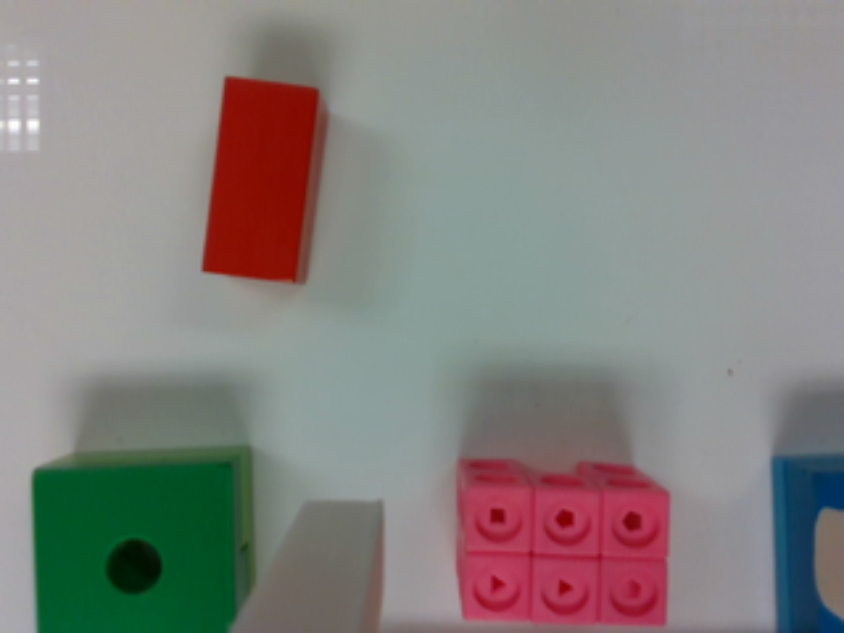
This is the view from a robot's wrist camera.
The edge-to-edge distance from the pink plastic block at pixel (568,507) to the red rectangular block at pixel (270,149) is 9 centimeters.
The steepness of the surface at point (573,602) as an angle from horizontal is 8 deg.
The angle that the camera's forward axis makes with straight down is 1 deg.
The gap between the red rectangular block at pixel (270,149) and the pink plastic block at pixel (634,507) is 10 centimeters.
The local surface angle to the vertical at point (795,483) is 0 deg.
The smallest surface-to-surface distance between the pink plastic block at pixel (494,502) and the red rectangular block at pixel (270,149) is 8 centimeters.
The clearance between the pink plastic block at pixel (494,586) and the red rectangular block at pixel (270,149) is 9 centimeters.
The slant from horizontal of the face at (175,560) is 2 deg.
